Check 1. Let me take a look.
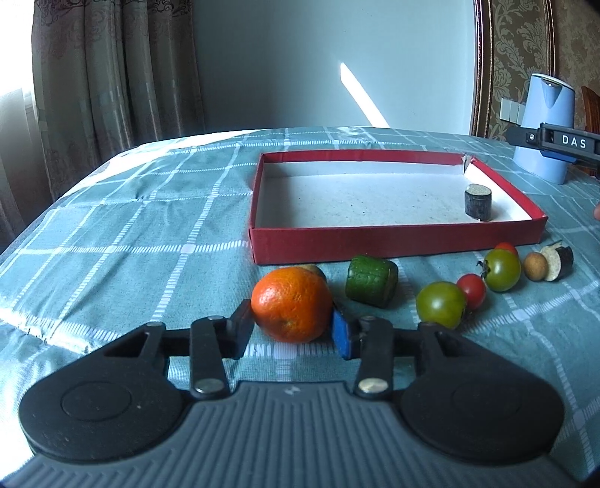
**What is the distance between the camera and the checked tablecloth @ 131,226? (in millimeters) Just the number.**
278

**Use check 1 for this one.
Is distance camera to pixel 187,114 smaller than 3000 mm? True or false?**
True

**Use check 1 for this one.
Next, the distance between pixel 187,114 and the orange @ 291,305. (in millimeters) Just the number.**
1279

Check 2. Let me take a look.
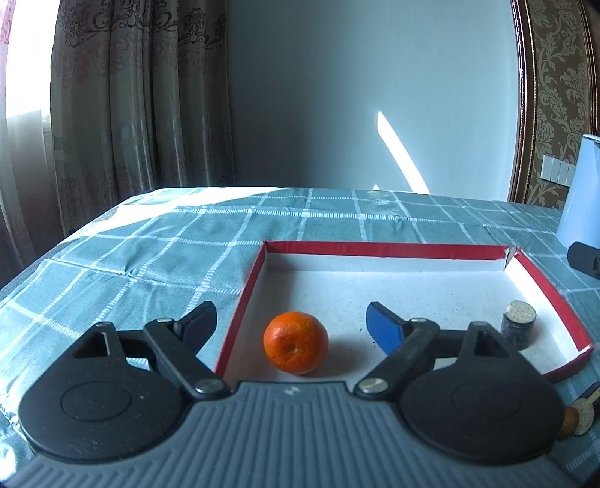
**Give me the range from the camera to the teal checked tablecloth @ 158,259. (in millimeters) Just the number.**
327

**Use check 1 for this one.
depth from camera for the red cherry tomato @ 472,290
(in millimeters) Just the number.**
157

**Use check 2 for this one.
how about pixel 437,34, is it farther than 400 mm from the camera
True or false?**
True

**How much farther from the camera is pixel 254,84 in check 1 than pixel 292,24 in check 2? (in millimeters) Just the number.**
173

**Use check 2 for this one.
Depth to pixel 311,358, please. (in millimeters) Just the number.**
176

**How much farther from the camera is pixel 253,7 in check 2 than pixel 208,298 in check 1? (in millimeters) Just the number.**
746

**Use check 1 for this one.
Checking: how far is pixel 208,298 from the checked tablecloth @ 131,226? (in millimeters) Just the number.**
161

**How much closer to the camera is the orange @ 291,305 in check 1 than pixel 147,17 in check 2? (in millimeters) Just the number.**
513

